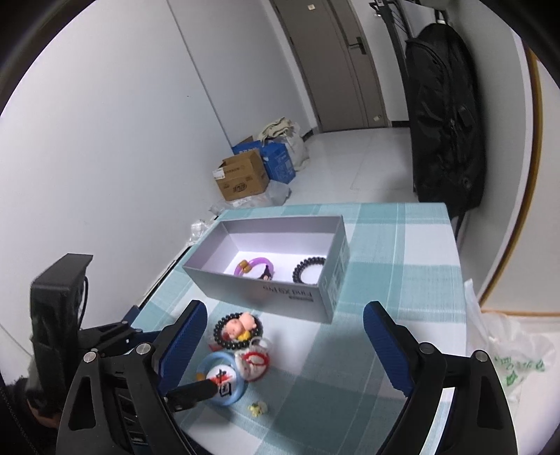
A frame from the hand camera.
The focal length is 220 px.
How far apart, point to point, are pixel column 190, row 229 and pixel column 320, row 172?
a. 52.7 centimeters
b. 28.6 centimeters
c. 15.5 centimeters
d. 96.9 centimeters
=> d
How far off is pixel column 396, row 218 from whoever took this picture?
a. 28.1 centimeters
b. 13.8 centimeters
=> a
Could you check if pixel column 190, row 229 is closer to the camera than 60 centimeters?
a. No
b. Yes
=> a
